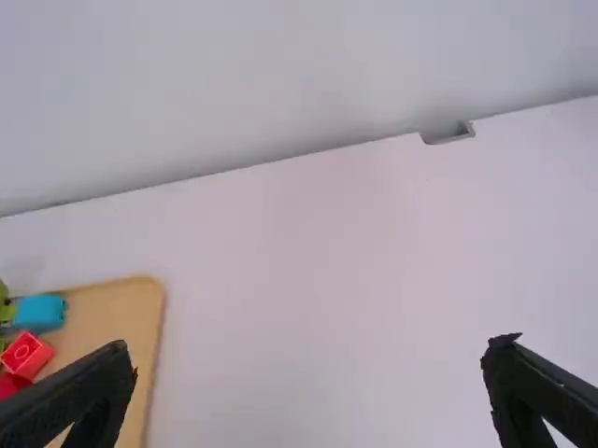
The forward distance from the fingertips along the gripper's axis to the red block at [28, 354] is 190mm.
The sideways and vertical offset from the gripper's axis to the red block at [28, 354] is 270mm left and 192mm down.
